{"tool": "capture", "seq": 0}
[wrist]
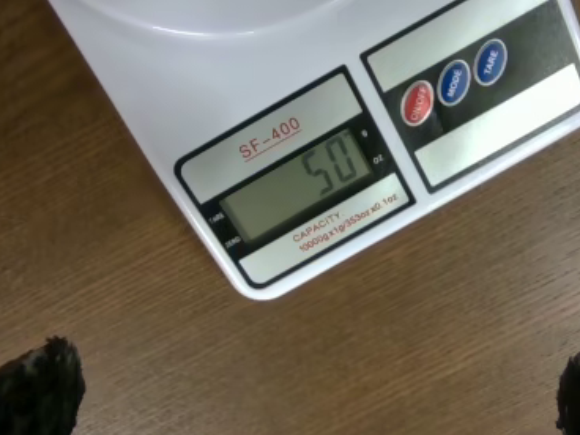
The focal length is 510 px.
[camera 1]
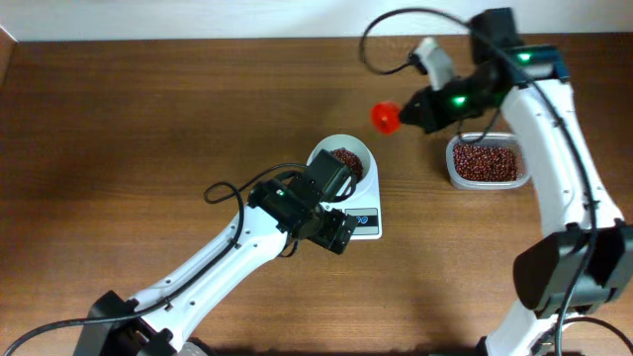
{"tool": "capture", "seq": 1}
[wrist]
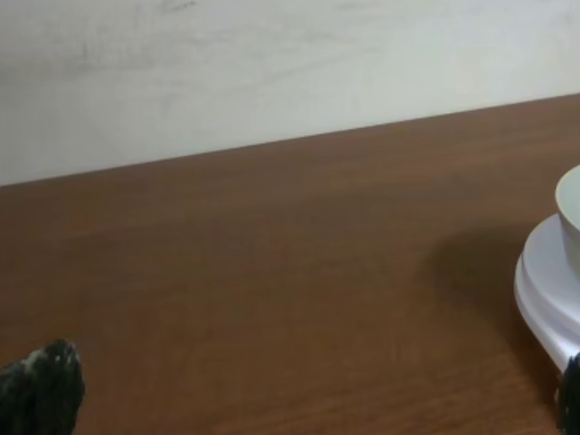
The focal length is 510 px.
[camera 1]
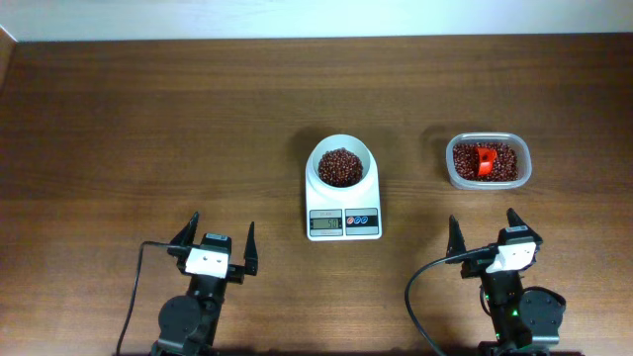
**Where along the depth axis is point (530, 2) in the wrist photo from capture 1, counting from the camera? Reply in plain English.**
The camera depth at point (530, 2) in the wrist photo from capture 1 is 22.4 in.

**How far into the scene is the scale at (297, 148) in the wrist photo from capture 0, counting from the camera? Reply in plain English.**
The camera sees the scale at (297, 148) in the wrist photo from capture 0 at a depth of 7.0 in.

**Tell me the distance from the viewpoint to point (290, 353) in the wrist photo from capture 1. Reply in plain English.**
The range from the camera to point (290, 353) in the wrist photo from capture 1 is 13.1 in.

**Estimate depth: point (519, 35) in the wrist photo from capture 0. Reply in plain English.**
The range from the camera to point (519, 35) in the wrist photo from capture 0 is 6.6 in.

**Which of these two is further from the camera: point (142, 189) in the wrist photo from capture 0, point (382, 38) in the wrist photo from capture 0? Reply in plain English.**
Measured from the camera, the farther of point (142, 189) in the wrist photo from capture 0 and point (382, 38) in the wrist photo from capture 0 is point (142, 189) in the wrist photo from capture 0.

